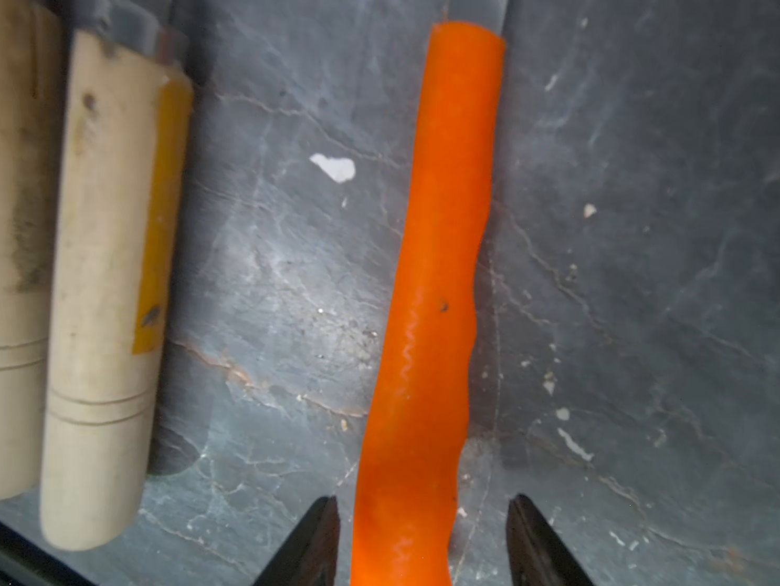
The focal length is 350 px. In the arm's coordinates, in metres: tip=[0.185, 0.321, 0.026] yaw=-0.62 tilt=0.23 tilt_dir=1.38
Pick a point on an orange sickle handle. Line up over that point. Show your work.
Orange sickle handle: pixel (385, 585)
Where the gripper would land: (424, 516)
Error right in the picture ~ -0.010 m
Error up in the picture ~ -0.014 m
Picture right, in the arm's axes = (cos(yaw), sin(yaw)) = (cos(-0.62), sin(-0.62)) = (0.814, -0.581)
Picture up, in the arm's axes = (-sin(yaw), cos(yaw)) = (0.581, 0.814)
Move = error right * picture right + error up * picture up = -0.010 * (0.814, -0.581) + (-0.014) * (0.581, 0.814) = (-0.016, -0.006) m
Target = tip + move = (0.185, 0.321) + (-0.016, -0.006) = (0.169, 0.315) m
Distance to move = sqrt((-0.016)**2 + (-0.006)**2) = 0.017 m
Lined up already (within 0.02 m)? 0.017 < 0.02, so yes
